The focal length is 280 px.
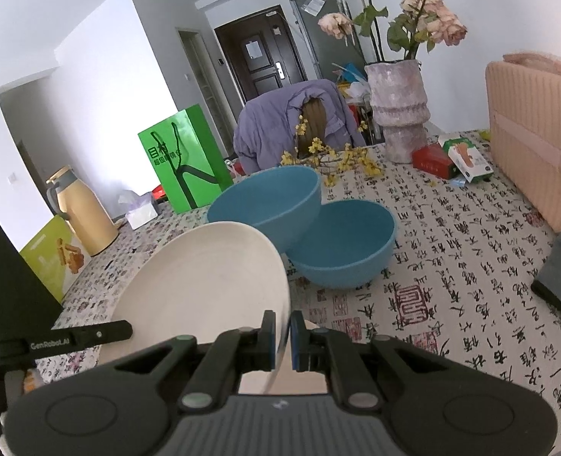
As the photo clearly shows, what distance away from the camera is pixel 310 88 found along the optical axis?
1255 mm

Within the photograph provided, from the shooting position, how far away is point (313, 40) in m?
2.721

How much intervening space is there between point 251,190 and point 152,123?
313.9 cm

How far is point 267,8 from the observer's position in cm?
388.3

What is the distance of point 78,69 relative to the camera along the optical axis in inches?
97.97

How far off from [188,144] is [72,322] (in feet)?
1.879

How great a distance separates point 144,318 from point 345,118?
4.320ft

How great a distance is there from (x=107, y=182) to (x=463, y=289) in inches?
165.16

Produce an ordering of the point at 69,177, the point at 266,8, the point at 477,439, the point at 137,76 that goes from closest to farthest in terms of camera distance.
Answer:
the point at 477,439 < the point at 69,177 < the point at 137,76 < the point at 266,8

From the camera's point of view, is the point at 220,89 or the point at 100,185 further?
the point at 220,89

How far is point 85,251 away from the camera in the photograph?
0.815m

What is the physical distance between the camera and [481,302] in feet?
0.925

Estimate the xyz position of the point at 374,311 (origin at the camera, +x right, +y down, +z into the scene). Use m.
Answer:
(0.121, 0.106, 0.338)

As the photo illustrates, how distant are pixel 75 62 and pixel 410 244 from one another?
409.0 centimetres

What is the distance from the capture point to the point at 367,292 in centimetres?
36.6

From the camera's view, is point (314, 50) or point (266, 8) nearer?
point (314, 50)

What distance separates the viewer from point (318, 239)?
17.37 inches

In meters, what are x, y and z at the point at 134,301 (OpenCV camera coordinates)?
(-0.136, 0.066, 0.230)

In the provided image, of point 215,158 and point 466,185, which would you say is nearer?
point 466,185

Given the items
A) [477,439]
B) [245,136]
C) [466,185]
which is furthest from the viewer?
[245,136]

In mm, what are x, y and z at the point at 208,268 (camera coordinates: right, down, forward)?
(-60, 33, 229)

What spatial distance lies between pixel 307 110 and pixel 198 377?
1389 mm

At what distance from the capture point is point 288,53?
437.8 centimetres
